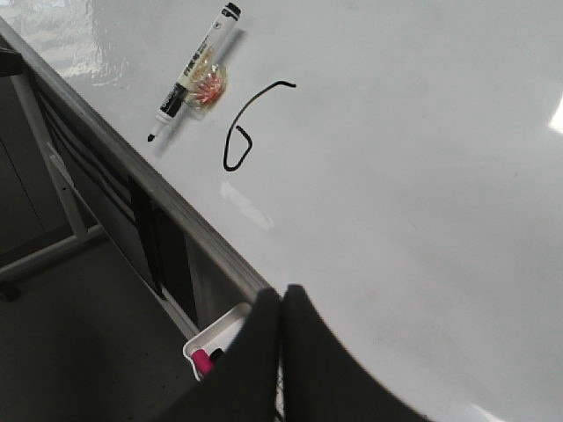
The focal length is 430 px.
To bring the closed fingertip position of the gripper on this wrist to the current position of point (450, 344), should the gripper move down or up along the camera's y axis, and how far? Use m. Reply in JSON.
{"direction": "down", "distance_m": 0.049}

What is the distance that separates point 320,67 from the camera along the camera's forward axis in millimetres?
336

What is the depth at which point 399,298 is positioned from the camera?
0.868ft

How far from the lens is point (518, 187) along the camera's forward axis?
24.7 cm

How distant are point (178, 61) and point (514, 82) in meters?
0.299

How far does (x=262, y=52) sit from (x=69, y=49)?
0.304m

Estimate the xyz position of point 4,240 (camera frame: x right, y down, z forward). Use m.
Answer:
(-0.796, 0.110, 1.235)

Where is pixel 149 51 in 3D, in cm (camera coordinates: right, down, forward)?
(-14.2, -15.7, 45.2)

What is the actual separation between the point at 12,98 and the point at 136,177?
77.3 cm

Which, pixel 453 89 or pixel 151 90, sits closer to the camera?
pixel 453 89

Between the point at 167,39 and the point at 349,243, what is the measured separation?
295mm

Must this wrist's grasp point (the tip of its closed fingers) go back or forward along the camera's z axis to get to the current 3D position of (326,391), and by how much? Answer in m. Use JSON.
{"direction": "back", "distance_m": 0.050}

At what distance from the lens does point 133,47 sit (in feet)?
1.532

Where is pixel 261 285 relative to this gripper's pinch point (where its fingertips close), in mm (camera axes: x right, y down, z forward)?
(-18, 29, 195)

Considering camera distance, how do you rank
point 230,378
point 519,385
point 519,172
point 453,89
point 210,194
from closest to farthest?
point 230,378, point 519,385, point 519,172, point 453,89, point 210,194

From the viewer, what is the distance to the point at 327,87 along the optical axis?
32.8 cm

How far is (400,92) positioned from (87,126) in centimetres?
34.1

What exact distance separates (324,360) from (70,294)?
55.29 inches

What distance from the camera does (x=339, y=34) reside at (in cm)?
33.4

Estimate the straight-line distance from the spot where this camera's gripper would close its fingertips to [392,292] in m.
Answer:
0.166

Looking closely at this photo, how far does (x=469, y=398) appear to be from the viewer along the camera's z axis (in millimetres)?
234

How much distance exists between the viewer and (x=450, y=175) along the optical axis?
0.876ft

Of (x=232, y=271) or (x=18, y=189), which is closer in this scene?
(x=232, y=271)

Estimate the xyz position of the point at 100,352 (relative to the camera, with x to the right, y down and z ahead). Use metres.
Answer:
(-0.498, 0.406, 1.173)

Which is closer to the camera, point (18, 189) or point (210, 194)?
point (210, 194)

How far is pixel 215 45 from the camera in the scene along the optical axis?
1.207 ft

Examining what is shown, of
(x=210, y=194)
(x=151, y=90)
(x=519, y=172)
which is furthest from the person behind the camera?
(x=151, y=90)
